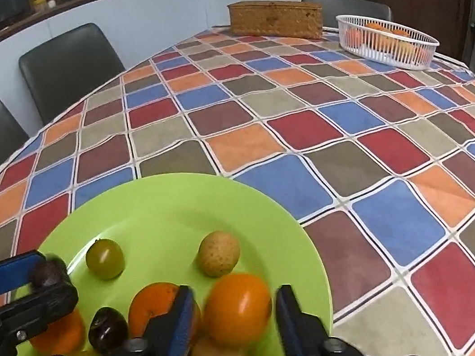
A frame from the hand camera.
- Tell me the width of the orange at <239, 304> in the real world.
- Looks like 27 mm.
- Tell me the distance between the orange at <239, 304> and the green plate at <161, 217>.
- ~122 mm
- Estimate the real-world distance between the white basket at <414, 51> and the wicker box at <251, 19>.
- About 426 mm.
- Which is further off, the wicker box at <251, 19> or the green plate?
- The wicker box is deeper.
